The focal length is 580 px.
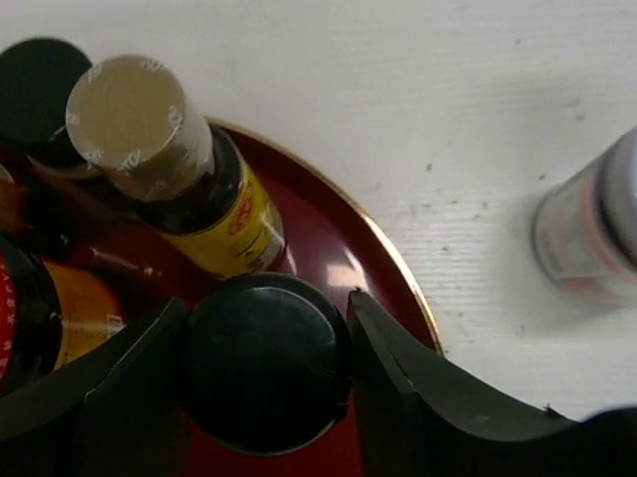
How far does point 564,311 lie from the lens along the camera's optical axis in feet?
0.87

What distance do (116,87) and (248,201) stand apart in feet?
0.22

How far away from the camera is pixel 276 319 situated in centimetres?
13.0

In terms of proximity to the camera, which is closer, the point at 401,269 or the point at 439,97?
the point at 401,269

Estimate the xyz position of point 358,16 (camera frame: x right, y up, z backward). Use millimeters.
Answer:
(21, 115, -299)

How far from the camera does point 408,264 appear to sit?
27.3 centimetres

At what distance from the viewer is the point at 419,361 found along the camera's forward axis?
0.10 m

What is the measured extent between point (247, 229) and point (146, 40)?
16.1 centimetres

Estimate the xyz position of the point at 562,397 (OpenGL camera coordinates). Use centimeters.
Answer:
(10.7, -7.0, -25.9)

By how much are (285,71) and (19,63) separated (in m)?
0.14

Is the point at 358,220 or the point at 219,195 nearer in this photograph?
the point at 219,195

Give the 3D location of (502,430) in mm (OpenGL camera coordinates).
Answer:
(20, -21, -63)

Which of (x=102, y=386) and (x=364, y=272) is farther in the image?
(x=364, y=272)

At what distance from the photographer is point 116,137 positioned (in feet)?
0.41

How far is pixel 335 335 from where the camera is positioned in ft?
0.43

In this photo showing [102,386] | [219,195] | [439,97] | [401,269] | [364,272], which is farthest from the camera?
[439,97]

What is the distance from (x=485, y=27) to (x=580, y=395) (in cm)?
18.2

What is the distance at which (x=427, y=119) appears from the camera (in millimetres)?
287

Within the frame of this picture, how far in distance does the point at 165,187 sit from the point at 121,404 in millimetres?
65

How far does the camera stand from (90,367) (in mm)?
94

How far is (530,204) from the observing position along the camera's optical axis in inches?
10.88

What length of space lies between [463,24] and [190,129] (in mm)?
211

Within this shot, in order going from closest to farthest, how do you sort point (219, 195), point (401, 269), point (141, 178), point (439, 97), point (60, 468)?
point (60, 468) → point (141, 178) → point (219, 195) → point (401, 269) → point (439, 97)
